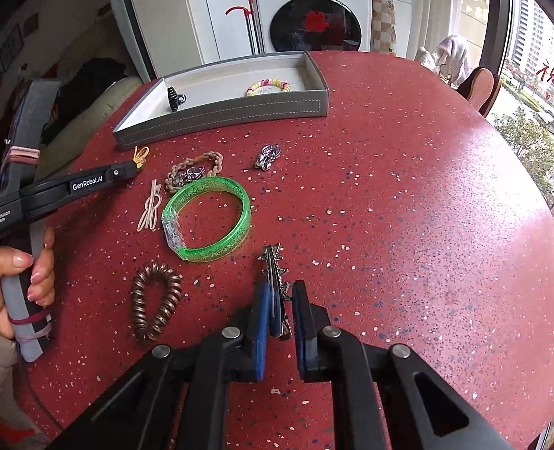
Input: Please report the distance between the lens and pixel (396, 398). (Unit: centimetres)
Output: Around 4.5 cm.
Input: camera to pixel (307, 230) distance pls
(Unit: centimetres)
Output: Around 16.8 cm.
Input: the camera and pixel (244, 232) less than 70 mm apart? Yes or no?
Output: No.
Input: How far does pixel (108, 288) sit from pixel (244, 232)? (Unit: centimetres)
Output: Around 13.5 cm.
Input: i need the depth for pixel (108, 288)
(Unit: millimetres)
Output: Around 157 mm.
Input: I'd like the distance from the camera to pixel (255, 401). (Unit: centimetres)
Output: Around 10.7 cm.
